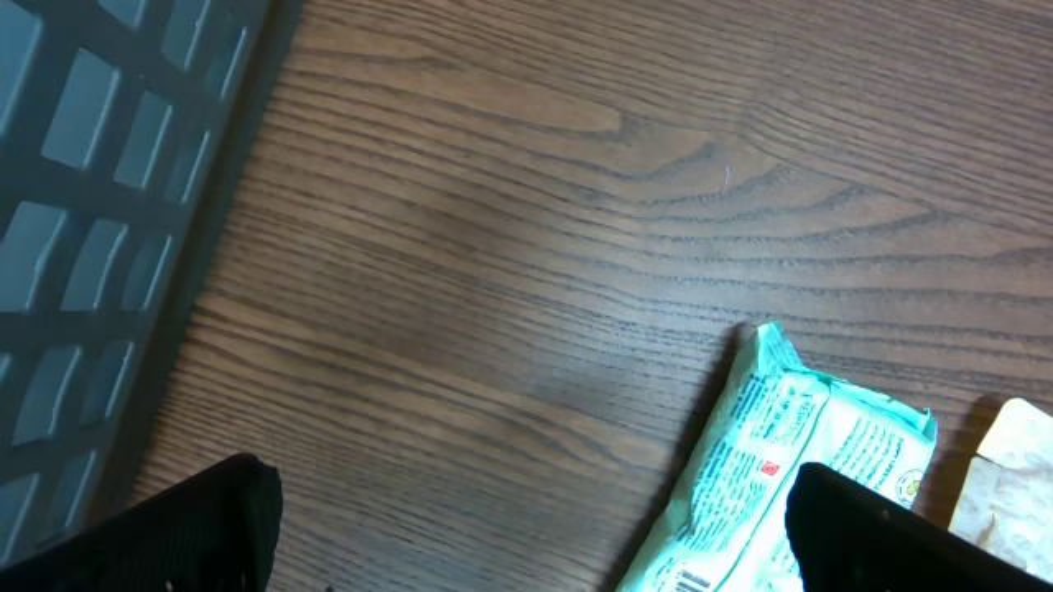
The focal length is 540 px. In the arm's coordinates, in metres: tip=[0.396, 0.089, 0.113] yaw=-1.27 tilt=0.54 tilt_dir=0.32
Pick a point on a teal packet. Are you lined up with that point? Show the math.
Teal packet: at (795, 418)
Going straight down, the gripper lands at: (529, 406)
Error right in the image ~ 0.091 m
Error up in the image ~ 0.000 m
Image right, in the arm's axes = (cos(yaw), sin(yaw)) = (cos(-1.27), sin(-1.27)) = (0.296, -0.955)
Image up, in the arm's axes = (-sin(yaw), cos(yaw)) = (0.955, 0.296)
Move = error right * image right + error up * image up = 0.091 * (0.296, -0.955) + 0.000 * (0.955, 0.296) = (0.027, -0.087) m
Goal = tip + move = (0.396, 0.089) + (0.027, -0.087) = (0.423, 0.002) m
Distance to move = sqrt(0.027**2 + (-0.087)**2) = 0.091 m
Lined up (within 0.02 m)? 0.091 >= 0.02, so no
